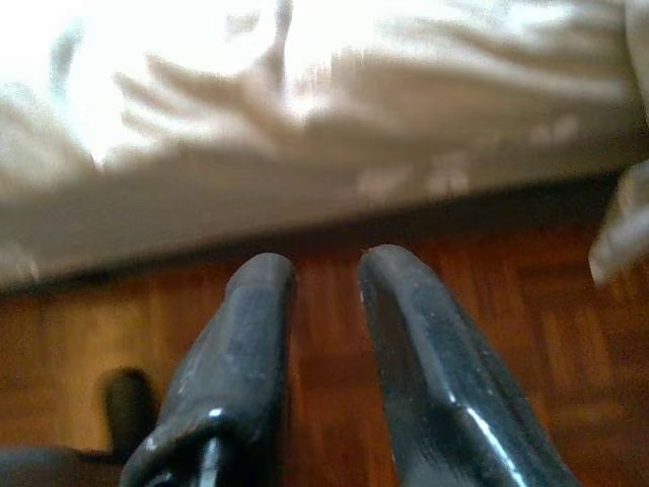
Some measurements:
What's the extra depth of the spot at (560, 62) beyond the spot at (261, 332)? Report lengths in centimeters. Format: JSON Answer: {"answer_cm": 21.5}
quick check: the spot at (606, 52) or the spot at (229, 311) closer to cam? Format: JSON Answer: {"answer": "spot at (229, 311)"}
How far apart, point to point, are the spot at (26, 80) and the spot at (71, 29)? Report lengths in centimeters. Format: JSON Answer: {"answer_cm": 4.4}
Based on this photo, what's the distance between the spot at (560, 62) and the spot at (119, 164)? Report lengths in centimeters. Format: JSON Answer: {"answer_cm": 32.8}
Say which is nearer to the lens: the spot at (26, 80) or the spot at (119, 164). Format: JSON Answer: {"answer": "spot at (26, 80)"}
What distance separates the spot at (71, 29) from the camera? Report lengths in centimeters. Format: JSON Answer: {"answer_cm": 26.0}
